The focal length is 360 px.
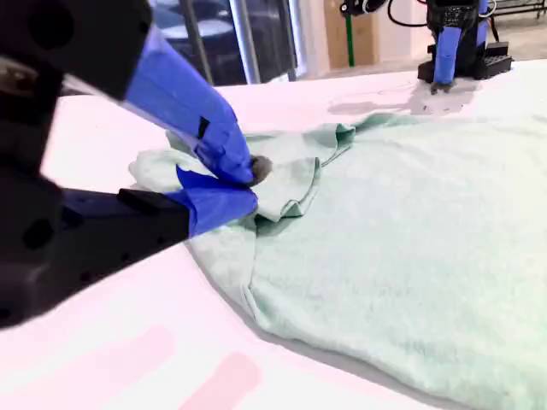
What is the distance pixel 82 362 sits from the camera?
0.132 meters

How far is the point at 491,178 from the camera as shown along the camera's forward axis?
21.0 cm

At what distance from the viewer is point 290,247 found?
6.87 inches

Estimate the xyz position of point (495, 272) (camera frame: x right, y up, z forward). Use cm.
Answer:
(7.6, -3.1, 14.1)

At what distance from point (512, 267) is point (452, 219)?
40mm

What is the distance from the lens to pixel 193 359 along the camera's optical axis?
0.415 ft

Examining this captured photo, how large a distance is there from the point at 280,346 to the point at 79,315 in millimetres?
89

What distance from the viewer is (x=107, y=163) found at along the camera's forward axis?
1.131ft

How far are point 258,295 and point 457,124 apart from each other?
0.237 m

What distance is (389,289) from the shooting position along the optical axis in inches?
5.50

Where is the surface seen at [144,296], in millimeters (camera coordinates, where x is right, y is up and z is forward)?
(-63, -47, 160)

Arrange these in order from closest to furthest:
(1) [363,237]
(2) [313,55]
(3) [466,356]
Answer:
1. (3) [466,356]
2. (1) [363,237]
3. (2) [313,55]

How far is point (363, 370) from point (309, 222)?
92mm

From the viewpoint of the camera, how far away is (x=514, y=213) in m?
0.176

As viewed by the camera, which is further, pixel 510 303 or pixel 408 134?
pixel 408 134

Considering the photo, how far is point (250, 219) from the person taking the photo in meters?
0.200

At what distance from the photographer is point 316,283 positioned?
0.148 meters

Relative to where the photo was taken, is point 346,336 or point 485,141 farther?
point 485,141

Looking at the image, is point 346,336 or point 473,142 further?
point 473,142

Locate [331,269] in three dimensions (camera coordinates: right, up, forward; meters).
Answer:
(0.016, -0.033, 0.155)

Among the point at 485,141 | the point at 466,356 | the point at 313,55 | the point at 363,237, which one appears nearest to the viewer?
the point at 466,356

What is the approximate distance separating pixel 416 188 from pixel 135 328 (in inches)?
6.29

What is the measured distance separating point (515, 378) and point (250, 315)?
8.5cm
